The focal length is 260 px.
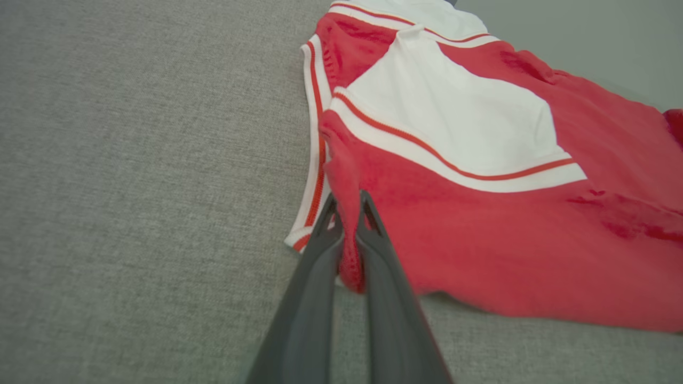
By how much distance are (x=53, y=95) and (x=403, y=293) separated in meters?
0.179

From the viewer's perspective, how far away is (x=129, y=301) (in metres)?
0.090

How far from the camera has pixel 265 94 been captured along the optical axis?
14.7cm

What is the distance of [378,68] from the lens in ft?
0.544

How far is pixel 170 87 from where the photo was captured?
5.32 inches

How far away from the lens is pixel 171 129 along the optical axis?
123mm

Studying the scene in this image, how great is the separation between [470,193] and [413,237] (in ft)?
0.149

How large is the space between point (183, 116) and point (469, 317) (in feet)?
0.545

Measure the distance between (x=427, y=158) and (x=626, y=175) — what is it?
16.7 cm

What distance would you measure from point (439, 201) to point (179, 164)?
127 millimetres

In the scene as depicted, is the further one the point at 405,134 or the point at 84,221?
the point at 405,134

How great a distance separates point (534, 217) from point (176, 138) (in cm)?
19.1

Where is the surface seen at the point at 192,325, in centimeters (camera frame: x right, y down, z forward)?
(-5.3, 5.1, 9.1)

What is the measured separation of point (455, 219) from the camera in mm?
130

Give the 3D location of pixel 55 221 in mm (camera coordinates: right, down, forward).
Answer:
(-111, 15, 95)

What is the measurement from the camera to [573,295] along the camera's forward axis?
0.418ft

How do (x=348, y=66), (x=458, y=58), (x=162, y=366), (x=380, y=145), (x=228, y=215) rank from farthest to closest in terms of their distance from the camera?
(x=458, y=58) → (x=348, y=66) → (x=380, y=145) → (x=228, y=215) → (x=162, y=366)

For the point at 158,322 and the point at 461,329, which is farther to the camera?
the point at 461,329

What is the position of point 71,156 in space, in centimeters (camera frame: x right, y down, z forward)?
(-11.7, -1.2, 10.7)

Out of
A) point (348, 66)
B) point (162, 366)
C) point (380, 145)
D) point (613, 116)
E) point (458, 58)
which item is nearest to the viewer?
point (162, 366)

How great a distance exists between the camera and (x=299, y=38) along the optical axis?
0.179 m

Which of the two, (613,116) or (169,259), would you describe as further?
(613,116)

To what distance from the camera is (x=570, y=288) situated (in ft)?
0.420
